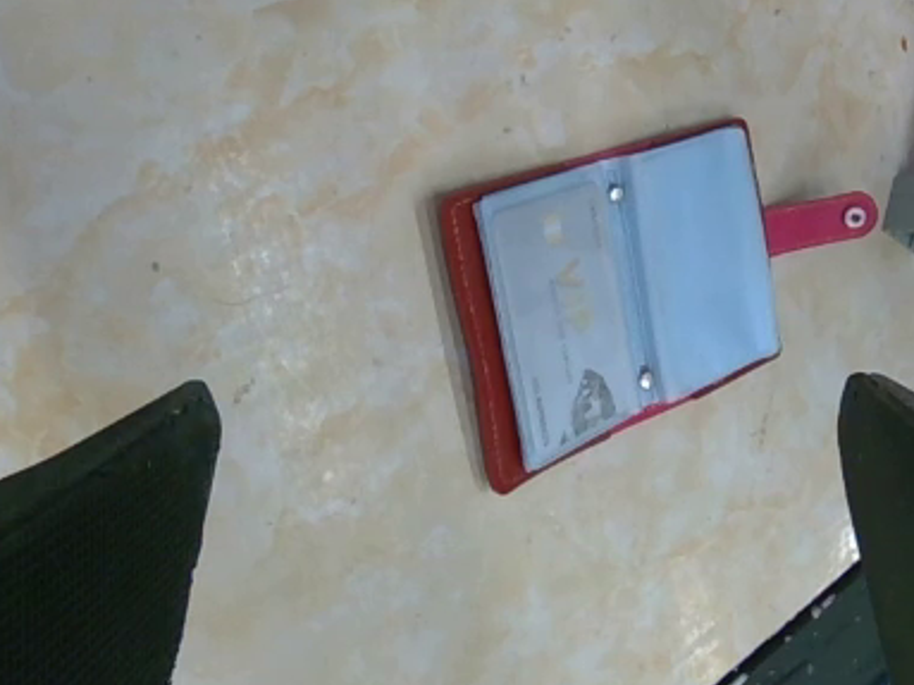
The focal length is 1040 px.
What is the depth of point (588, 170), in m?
0.371
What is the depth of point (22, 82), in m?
0.261
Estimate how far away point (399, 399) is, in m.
0.333
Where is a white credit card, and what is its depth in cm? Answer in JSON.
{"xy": [550, 242], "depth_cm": 35.8}
